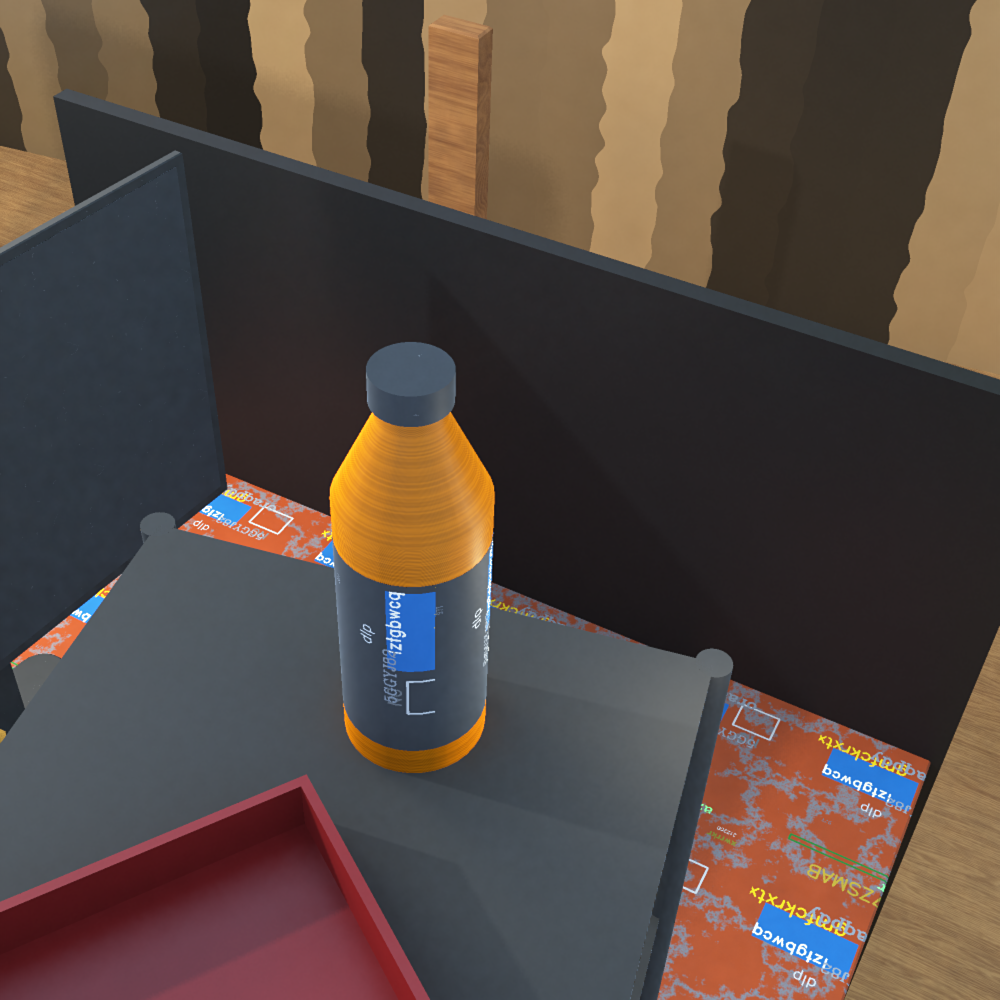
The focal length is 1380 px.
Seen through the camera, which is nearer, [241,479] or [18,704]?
[18,704]

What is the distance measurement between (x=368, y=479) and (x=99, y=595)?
106.2 cm

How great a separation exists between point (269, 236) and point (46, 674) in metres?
0.486

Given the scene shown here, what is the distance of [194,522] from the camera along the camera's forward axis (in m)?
1.548

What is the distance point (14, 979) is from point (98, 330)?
0.746 m

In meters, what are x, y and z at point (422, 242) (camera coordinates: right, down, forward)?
(-0.070, -0.234, 1.251)

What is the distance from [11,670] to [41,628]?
48 millimetres

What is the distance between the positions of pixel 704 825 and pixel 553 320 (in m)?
0.485

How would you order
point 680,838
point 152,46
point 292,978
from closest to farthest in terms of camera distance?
point 292,978 → point 680,838 → point 152,46

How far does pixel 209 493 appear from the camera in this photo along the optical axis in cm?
138.0

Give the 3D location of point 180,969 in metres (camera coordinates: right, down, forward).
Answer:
(-0.115, 0.169, 0.495)

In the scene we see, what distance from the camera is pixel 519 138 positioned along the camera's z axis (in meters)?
3.273

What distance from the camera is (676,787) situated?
1.852 ft

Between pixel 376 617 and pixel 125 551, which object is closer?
pixel 376 617

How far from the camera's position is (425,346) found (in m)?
0.471

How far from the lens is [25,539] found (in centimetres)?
117.8

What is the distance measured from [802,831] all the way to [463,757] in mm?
788

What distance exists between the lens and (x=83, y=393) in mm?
1165

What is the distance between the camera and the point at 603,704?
0.595 m

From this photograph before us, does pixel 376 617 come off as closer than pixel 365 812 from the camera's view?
Yes

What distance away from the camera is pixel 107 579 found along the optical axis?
1.297m

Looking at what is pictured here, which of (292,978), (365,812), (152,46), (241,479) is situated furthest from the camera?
(152,46)

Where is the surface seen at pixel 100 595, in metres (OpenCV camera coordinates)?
(-0.423, 0.101, 1.462)
